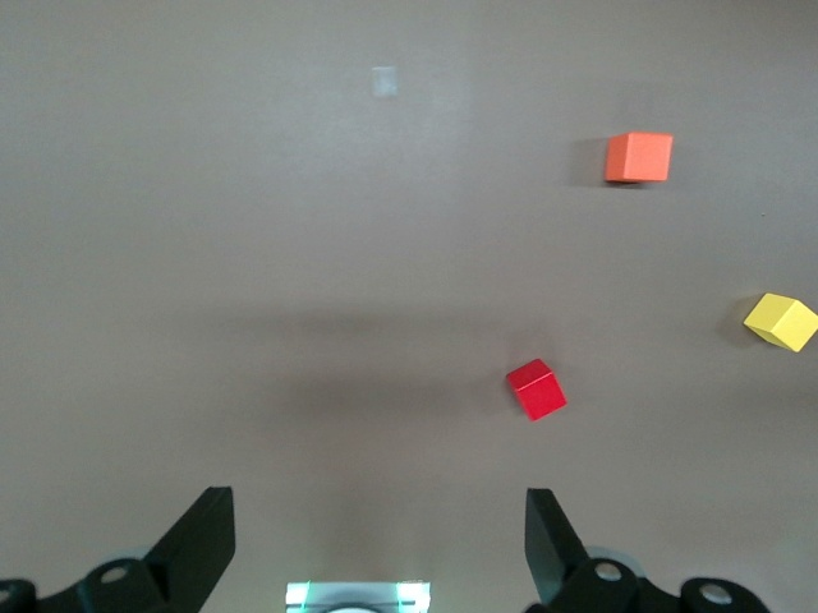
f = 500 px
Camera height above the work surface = 57.5 cm.
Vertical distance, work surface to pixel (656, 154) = 4.6 cm.
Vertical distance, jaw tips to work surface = 43.0 cm.
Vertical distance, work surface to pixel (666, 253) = 0.0 cm.
